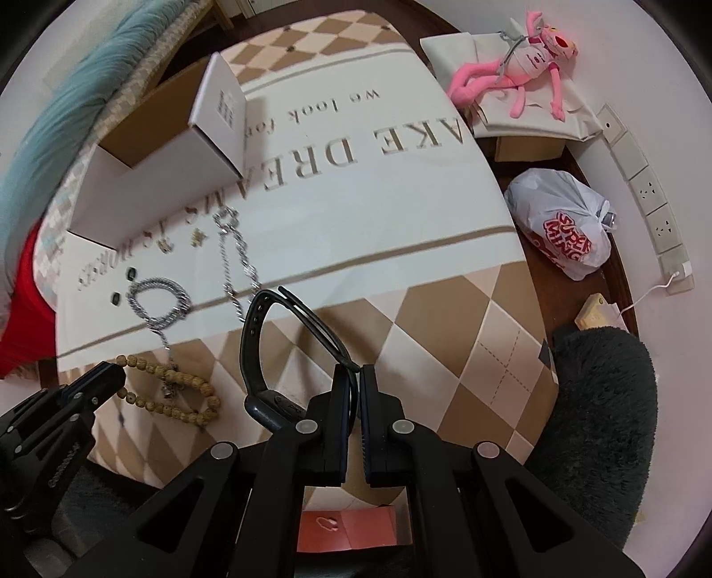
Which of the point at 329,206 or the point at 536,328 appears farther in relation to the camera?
the point at 329,206

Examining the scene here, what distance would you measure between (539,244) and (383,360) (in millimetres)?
555

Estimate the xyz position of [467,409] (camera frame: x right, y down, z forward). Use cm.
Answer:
(6.7, 6.3, 14.4)

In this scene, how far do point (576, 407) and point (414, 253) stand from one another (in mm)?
153

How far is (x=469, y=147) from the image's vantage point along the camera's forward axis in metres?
0.168

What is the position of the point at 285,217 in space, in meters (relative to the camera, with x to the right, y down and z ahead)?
(-0.047, -0.059, 0.180)

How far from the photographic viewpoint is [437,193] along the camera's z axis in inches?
6.53

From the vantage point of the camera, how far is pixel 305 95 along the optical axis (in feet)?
0.655

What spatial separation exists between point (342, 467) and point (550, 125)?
2.372ft

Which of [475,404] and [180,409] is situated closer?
[475,404]

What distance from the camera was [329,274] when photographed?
16.8 centimetres

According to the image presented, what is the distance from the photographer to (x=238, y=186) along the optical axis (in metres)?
0.192

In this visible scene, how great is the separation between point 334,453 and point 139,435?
0.238 m

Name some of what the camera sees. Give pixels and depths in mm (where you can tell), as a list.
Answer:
- black watch (256,356): 129 mm
- pink plush toy (521,76)
- bead bracelet (178,391)
- box (169,147): 130 mm

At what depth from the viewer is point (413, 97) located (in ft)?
0.598

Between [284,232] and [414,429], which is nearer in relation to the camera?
[414,429]

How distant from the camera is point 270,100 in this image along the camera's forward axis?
0.675ft

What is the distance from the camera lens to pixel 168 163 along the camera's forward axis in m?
0.143
